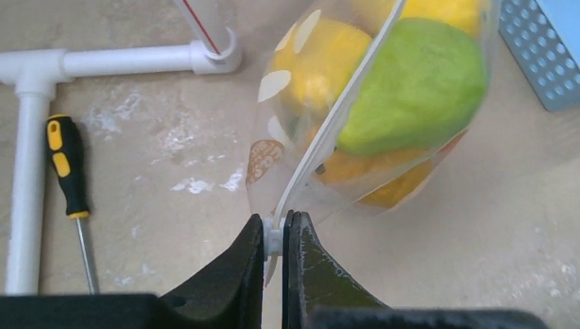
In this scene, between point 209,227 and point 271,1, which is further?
point 271,1

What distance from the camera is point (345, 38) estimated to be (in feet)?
0.698

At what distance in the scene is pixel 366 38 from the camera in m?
0.211

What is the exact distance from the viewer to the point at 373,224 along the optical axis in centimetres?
38.8

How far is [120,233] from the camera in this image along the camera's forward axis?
40.3 cm

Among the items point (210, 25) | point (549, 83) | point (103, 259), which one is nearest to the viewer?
point (210, 25)

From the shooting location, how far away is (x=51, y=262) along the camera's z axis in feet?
1.320

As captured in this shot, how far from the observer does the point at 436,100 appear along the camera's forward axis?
7.87 inches

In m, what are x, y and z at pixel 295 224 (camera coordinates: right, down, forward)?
(0.002, 0.019, 0.130)

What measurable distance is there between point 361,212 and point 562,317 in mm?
207

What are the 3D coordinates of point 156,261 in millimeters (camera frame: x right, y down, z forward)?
(-128, 93, 397)

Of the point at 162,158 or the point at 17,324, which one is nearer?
the point at 17,324

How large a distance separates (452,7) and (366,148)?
0.091 metres

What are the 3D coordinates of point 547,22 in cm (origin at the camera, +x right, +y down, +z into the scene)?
(21.8, -12.1, 33.0)

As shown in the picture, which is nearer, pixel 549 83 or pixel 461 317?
pixel 461 317

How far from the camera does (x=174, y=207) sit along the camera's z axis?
403 mm

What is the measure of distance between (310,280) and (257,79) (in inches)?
13.80

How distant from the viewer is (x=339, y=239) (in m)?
0.388

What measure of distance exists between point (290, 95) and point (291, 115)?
0.014 metres

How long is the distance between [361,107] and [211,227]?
0.786 feet

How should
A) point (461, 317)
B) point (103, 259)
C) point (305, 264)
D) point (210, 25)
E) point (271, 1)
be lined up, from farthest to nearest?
point (271, 1) > point (103, 259) > point (210, 25) > point (305, 264) > point (461, 317)

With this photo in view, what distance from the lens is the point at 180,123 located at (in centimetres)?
41.4

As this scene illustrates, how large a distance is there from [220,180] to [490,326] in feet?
1.249
